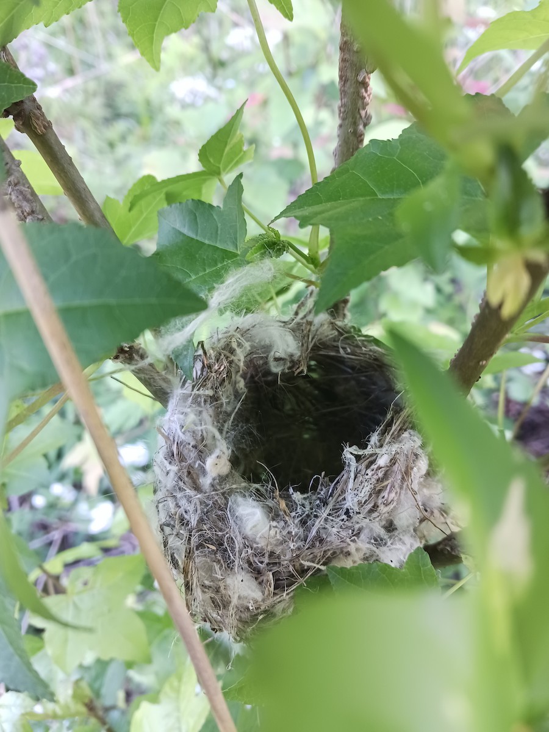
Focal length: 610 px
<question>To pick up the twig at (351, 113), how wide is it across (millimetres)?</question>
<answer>9 mm</answer>
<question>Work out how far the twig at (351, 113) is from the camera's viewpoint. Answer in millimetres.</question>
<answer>176 mm</answer>
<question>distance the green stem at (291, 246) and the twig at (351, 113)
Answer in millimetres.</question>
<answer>43 mm</answer>
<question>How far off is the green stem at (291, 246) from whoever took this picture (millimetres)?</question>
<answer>172 mm</answer>
